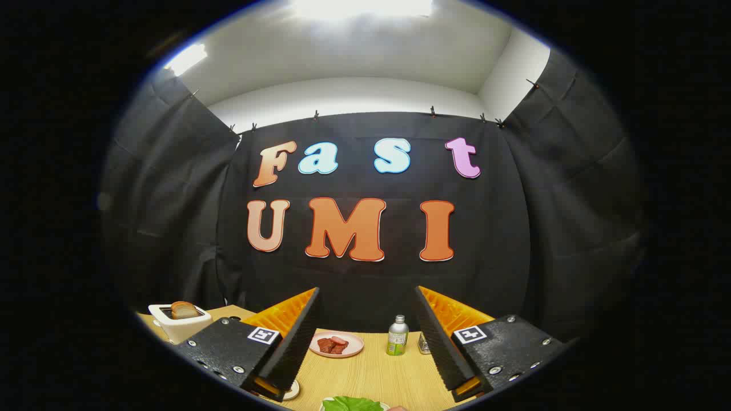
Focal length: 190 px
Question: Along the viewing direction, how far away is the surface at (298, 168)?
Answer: 98.8 cm

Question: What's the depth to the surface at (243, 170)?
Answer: 105.1 cm

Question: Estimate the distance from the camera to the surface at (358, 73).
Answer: 234.3 cm

